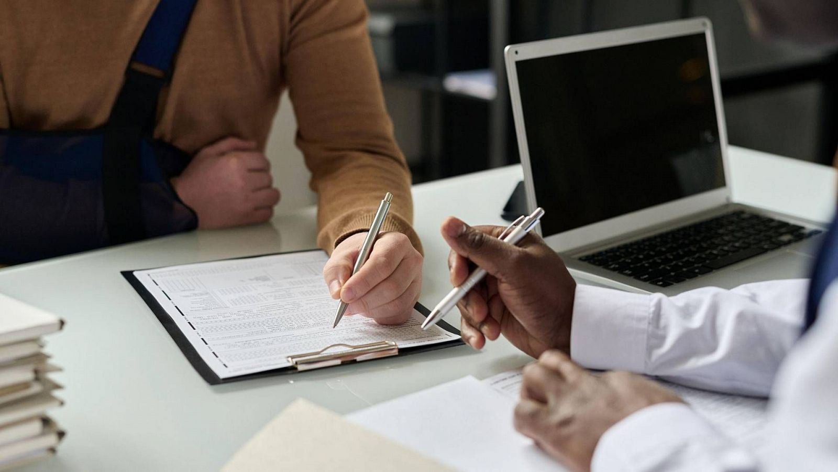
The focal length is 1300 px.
Quick one: depth of the laptop keyboard in m? Return JSON.
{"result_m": 1.38}

In terms of depth, which comes first from the camera: the printed form at x=265, y=311 or point x=278, y=58? Return JSON.
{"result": "printed form at x=265, y=311"}

Please determine how far apart the black clipboard at x=283, y=371 and the printed form at x=265, y=311 are. [m] Return JSON.
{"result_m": 0.12}

Tell me the distance between the laptop keyboard at x=698, y=248 and the silver pen at x=367, y=247. [m] Return JSON.
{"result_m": 0.38}

Would you say the laptop lies more than 0.6 m from where the camera is? Return JSON.
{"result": true}

How distant is point x=571, y=119 from the laptop at x=643, y=164 in m? Return JSON.
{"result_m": 0.12}

What's the distance between point x=586, y=209 and point x=278, y=58 in m? Return JSON.
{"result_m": 0.43}

